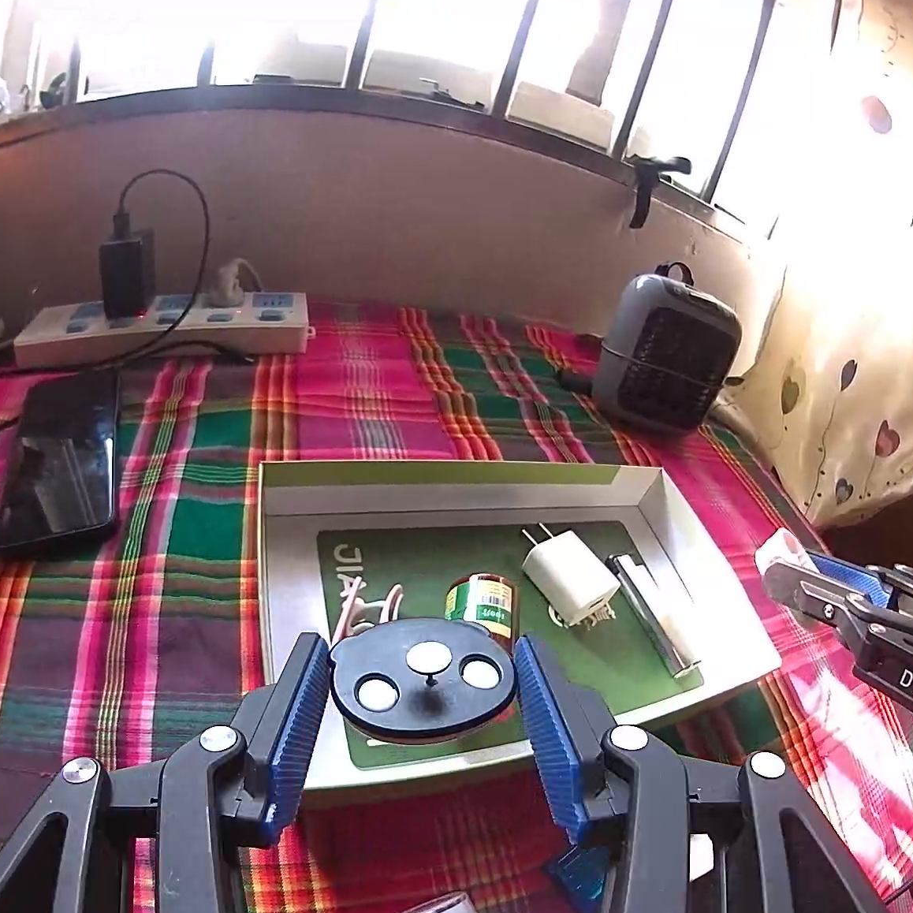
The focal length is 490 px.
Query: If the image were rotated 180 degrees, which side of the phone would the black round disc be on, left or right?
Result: Left
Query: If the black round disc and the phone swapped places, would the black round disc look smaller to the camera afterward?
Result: Yes
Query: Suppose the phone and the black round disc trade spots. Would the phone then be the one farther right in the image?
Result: Yes
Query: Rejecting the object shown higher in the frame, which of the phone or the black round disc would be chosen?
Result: The black round disc
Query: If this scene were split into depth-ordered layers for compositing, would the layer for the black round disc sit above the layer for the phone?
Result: Yes
